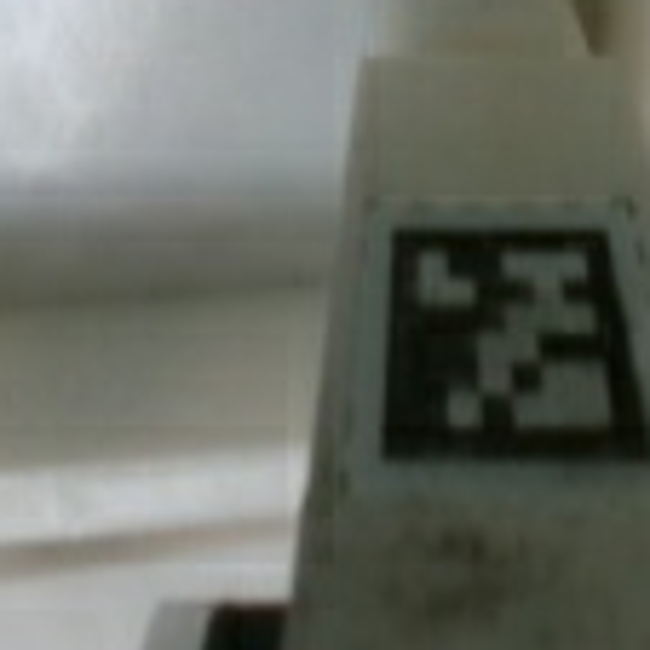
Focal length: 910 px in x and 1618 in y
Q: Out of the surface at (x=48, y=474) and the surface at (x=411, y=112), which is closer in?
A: the surface at (x=411, y=112)
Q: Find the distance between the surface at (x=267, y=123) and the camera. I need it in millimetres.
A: 139 millimeters
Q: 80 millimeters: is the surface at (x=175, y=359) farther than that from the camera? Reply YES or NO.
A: YES
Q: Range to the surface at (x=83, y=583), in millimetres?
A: 134 millimeters
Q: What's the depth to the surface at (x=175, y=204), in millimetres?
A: 143 millimeters
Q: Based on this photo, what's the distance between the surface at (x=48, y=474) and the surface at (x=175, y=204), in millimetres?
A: 29 millimeters
